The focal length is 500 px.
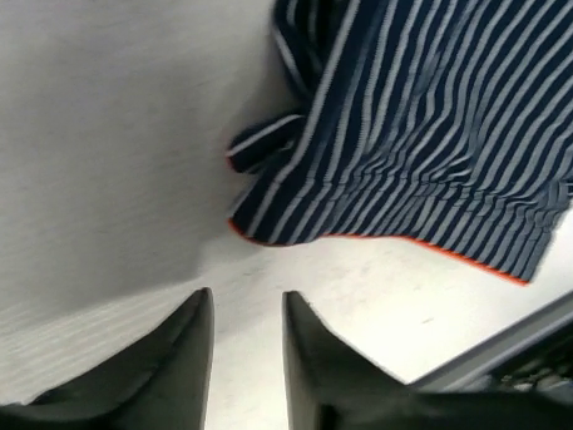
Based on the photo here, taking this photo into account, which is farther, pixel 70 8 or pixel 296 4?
pixel 296 4

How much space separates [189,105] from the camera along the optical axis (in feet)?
0.41

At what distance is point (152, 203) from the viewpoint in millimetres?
135

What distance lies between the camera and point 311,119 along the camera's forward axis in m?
0.13

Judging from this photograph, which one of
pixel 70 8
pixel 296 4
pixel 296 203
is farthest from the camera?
pixel 296 203

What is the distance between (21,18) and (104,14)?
0.053 feet

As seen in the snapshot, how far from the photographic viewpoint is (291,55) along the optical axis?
12.9 cm

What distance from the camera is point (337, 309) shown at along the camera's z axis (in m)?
0.21

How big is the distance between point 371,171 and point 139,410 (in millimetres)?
110

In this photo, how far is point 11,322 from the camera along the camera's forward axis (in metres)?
0.13

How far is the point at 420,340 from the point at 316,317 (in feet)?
0.54

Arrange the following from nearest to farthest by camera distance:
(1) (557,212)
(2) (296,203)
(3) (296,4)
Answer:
(3) (296,4) < (2) (296,203) < (1) (557,212)

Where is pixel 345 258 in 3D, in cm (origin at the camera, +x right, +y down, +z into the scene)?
(2.3, 1.7, 19.0)

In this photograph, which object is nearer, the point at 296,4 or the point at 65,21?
the point at 65,21

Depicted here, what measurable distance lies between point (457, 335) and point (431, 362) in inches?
0.88

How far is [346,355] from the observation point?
0.301 feet

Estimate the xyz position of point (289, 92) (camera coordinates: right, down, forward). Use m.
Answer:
(0.001, -0.034, 0.137)

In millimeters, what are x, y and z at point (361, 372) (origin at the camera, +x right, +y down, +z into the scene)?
(13, 27, 82)

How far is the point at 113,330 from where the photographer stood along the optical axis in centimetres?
15.2

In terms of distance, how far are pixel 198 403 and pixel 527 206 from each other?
0.16 m

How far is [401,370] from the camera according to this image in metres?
0.27

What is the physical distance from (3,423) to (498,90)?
6.65 inches

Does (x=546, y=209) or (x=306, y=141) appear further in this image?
(x=546, y=209)
